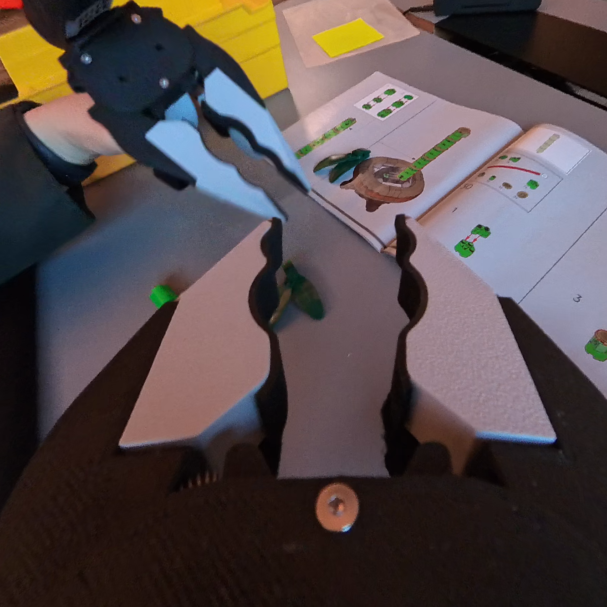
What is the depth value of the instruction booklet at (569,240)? 22.7 cm
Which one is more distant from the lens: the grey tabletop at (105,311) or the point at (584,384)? the grey tabletop at (105,311)
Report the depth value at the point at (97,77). 21.6 cm
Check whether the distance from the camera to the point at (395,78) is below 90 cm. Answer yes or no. yes
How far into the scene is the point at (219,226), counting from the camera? 32.7 cm
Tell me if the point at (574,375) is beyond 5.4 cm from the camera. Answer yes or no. yes
